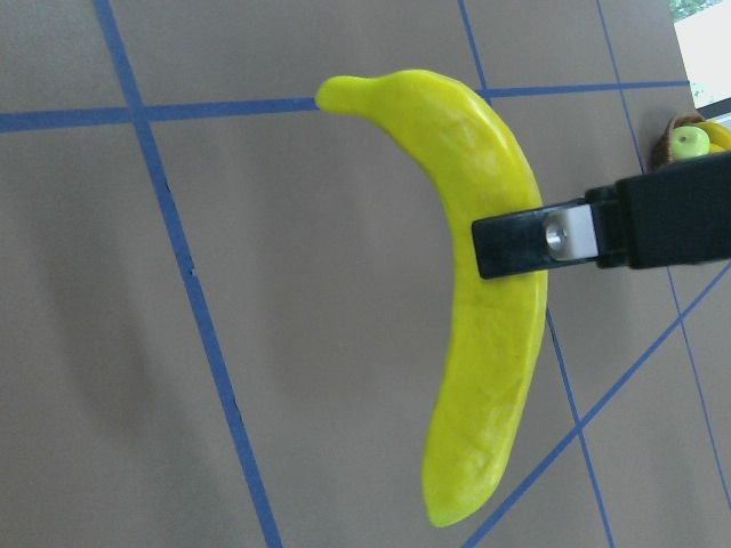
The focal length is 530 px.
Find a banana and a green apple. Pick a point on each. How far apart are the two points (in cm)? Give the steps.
Banana: at (432, 114), depth ~ 20.5 cm
Green apple: at (691, 142), depth ~ 87.1 cm
Gap in the image plane ~ 53.6 cm
Depth gap = 87.1 - 20.5 = 66.6 cm
Total distance = sqrt(gap in the image plane**2 + depth gap**2) = sqrt(53.6**2 + 66.6**2) = 85.5 cm
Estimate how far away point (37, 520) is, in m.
0.26
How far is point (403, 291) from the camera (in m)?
0.45
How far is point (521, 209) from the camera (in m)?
0.20
